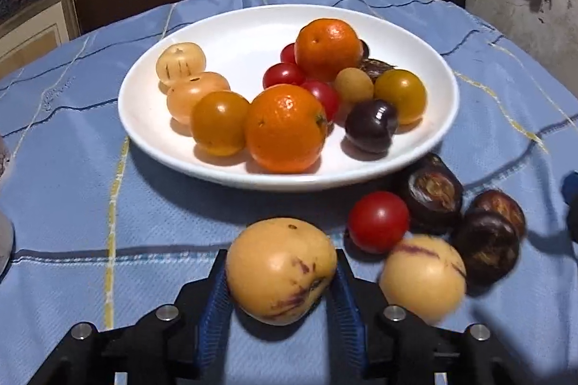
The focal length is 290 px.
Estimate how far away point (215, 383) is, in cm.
10.5
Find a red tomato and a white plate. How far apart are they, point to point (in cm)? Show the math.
Red tomato: at (378, 221), depth ≈ 12.6 cm
White plate: at (236, 39), depth ≈ 27.1 cm
Difference across the image ≈ 18.7 cm
Depth difference = 27.1 - 12.6 = 14.5 cm
Distance = √(difference across the image² + depth difference²) = √(18.7² + 14.5²) = 23.7 cm
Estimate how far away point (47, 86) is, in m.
0.293
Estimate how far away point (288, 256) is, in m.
0.092
